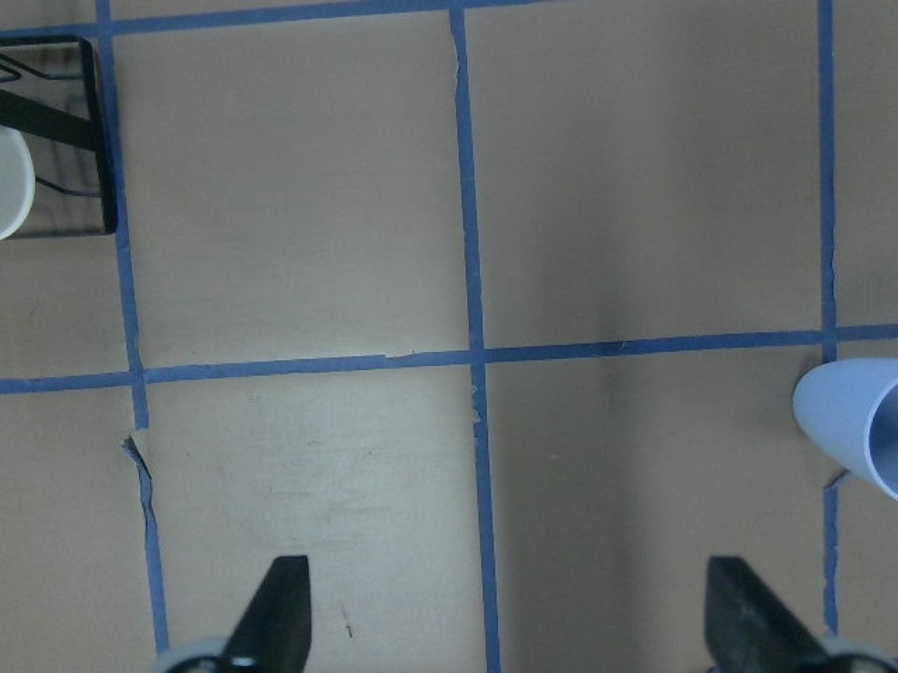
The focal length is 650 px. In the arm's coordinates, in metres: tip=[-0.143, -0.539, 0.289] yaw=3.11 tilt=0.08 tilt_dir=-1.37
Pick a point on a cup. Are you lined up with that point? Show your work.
Cup: pixel (846, 398)
Where the gripper would land: (482, 407)
Gap right in the image ≈ 0.208 m
Gap up in the image ≈ 0.012 m
Image right, in the arm's axes = (cos(yaw), sin(yaw)) = (cos(3.11), sin(3.11)) = (-1.000, 0.032)
Image up, in the arm's axes = (-sin(yaw), cos(yaw)) = (-0.032, -1.000)
Move = gap right * image right + gap up * image up = 0.208 * (-1.000, 0.032) + 0.012 * (-0.032, -1.000) = (-0.208, -0.005) m
Target = tip + move = (-0.143, -0.539) + (-0.208, -0.005) = (-0.351, -0.544) m
Distance to move = sqrt((-0.208)^2 + (-0.005)^2) = 0.208 m
Lined up (within 0.02 m)? 0.208 >= 0.02, so no
